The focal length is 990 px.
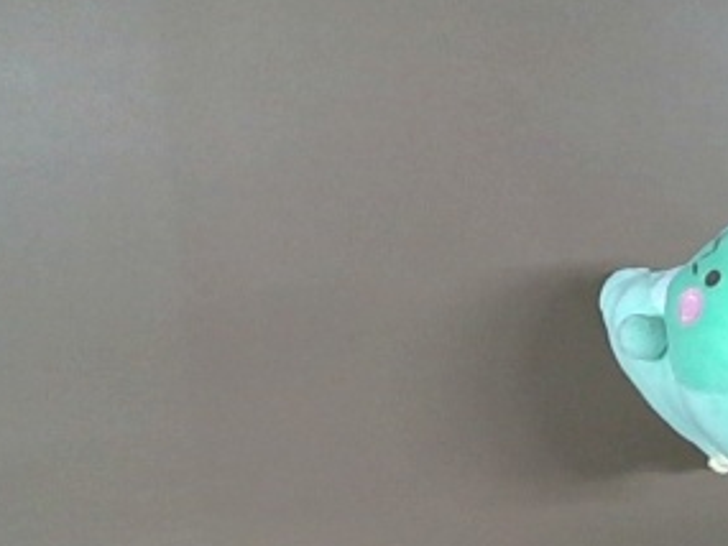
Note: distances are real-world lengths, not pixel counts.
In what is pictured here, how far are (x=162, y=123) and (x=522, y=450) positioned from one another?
0.293m

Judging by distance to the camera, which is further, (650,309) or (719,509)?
(719,509)

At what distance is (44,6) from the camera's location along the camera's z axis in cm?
59.1

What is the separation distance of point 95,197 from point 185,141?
0.064m

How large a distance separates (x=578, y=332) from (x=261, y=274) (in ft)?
0.637

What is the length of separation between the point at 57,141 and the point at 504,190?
268 mm

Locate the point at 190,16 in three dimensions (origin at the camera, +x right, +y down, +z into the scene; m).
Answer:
(-0.101, -0.150, 0.588)

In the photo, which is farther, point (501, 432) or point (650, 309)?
point (501, 432)

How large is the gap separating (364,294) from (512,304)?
3.51 inches

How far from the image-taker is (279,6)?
586 millimetres

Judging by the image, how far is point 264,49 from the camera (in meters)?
0.588

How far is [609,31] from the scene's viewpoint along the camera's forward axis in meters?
0.580

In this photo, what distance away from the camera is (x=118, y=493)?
0.613 metres

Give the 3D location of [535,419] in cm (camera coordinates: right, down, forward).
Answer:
(10.5, 9.0, 59.9)

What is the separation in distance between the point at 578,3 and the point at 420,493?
12.11 inches

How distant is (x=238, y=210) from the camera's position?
596mm

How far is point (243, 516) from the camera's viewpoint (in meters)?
0.612

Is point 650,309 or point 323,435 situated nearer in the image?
point 650,309

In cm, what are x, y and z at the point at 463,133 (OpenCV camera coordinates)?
(5.9, -8.1, 58.7)

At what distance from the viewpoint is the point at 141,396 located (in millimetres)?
607

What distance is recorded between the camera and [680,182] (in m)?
0.585
